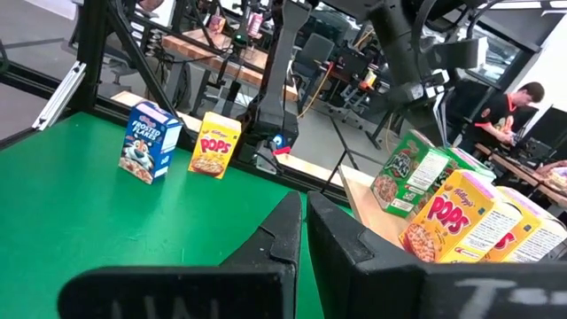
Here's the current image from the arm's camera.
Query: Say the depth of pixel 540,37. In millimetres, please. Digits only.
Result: 4212
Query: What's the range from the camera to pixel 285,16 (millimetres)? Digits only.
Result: 592
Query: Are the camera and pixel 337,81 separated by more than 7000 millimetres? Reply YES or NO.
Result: NO
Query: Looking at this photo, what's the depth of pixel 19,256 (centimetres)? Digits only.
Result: 32.1
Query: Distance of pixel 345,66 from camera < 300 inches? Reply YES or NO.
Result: YES
